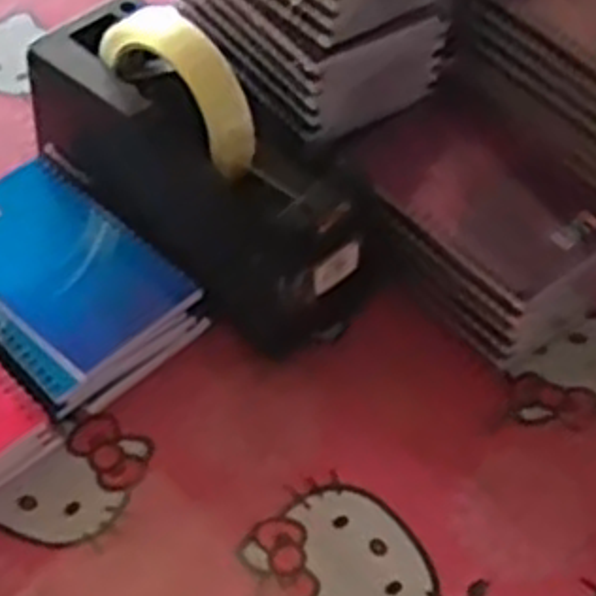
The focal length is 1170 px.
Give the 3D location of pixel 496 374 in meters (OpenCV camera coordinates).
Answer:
(0.101, 0.038, 0.607)

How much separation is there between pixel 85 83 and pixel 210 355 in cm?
15.4

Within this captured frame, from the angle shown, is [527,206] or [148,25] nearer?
[148,25]

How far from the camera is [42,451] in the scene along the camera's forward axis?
1.795 feet

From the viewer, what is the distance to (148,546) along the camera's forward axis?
0.534 metres

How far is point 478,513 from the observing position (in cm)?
55.2

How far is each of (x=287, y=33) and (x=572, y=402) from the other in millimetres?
235

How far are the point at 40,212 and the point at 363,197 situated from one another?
0.171 m

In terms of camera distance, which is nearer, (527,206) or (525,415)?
(525,415)

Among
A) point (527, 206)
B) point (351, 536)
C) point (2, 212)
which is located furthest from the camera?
point (527, 206)

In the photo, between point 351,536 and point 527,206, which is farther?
point 527,206

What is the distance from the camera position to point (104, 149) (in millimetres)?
602

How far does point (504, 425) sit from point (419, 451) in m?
0.048

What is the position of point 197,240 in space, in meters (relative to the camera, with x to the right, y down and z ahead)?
(-0.050, -0.029, 0.578)

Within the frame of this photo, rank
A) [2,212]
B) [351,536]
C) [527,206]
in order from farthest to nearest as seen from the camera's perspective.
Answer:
[527,206] > [2,212] > [351,536]

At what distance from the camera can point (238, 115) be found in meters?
0.569

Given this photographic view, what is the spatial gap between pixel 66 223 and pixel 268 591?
0.720 feet

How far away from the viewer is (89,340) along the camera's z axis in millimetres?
565

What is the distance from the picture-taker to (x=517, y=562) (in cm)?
53.9

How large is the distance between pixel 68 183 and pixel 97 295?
7.8 centimetres

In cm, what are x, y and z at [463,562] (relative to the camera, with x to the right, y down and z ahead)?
(7.3, 11.8, 53.8)

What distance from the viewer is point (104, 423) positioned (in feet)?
1.865

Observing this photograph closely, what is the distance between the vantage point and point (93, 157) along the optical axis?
0.617 metres
